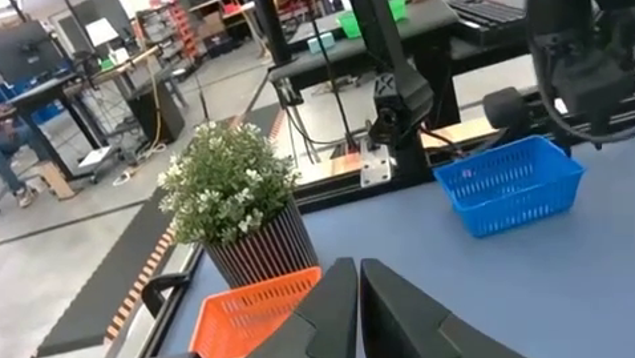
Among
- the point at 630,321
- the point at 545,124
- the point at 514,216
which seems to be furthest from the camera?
the point at 545,124

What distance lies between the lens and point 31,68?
3336 mm

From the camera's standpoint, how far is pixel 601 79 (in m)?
0.428

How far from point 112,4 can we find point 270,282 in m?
4.221

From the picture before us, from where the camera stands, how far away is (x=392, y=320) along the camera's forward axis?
73 mm

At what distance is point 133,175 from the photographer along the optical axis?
3592 millimetres

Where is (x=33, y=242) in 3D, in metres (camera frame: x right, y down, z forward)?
(-2.048, 0.461, 3.063)

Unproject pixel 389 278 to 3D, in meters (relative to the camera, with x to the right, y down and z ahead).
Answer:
(0.015, 0.021, 0.090)

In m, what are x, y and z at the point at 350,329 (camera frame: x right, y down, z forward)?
(0.005, 0.024, 0.067)

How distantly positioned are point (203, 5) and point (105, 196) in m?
2.186

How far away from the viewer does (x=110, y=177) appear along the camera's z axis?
370.5 centimetres

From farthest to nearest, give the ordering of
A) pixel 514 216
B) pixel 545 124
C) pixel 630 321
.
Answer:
1. pixel 545 124
2. pixel 514 216
3. pixel 630 321

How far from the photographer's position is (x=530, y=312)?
44.3 centimetres

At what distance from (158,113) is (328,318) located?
12.924ft

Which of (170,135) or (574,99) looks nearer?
(574,99)

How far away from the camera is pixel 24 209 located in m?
3.735

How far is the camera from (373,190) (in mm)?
781

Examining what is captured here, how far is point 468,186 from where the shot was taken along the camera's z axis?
2.346 ft

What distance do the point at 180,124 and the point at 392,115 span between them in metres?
3.560

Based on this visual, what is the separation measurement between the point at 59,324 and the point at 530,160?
223.5cm

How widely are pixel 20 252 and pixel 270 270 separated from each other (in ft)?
10.595

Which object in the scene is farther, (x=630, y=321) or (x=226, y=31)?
(x=226, y=31)

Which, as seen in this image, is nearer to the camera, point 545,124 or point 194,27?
point 545,124
